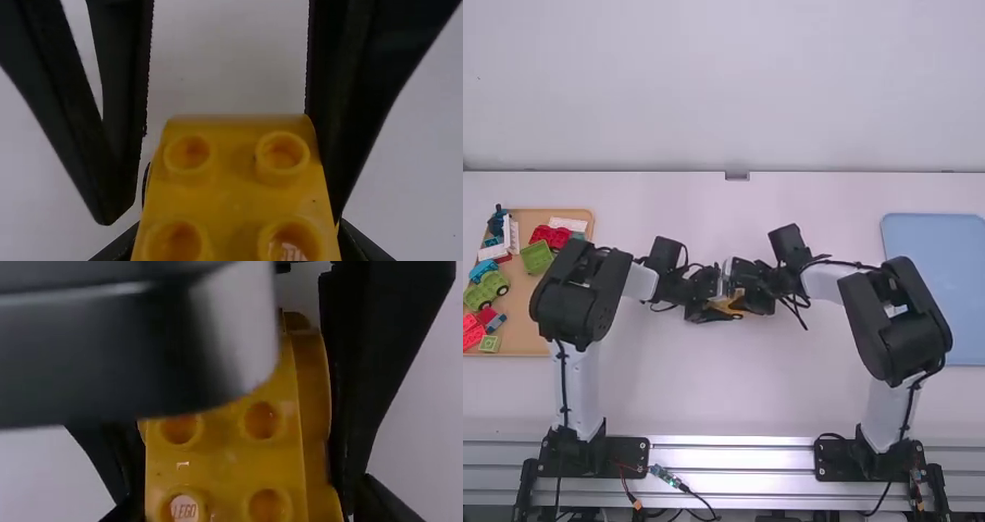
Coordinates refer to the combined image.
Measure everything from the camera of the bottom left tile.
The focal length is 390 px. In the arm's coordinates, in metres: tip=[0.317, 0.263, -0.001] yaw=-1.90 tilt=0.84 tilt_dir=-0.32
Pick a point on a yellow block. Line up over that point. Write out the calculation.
Yellow block: at (224, 460)
Where the gripper would land: (262, 497)
Offset right in the picture ≈ -0.009 m
Offset up in the picture ≈ 0.008 m
Picture right, in the arm's axes = (cos(yaw), sin(yaw)) = (cos(-1.90), sin(-1.90)) = (-0.323, -0.946)
Picture up, in the arm's axes = (-sin(yaw), cos(yaw)) = (0.946, -0.323)
Move = offset right × picture right + offset up × picture up = -0.009 × (-0.323, -0.946) + 0.008 × (0.946, -0.323) = (0.010, 0.006) m
Goal = tip + move = (0.317, 0.263) + (0.010, 0.006) = (0.327, 0.269) m
Length of the move = √(0.010² + 0.006²) = 0.012 m
Lined up before moving (within 0.02 m)? 0.012 < 0.02, so yes
